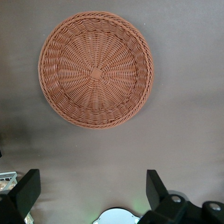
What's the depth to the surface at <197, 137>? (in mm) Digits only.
571

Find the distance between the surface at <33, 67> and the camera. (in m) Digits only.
0.51

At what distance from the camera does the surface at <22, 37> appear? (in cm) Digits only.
48

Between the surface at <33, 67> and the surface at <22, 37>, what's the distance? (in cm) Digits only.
8

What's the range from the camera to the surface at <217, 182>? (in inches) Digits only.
25

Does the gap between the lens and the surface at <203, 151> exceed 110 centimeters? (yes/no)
No

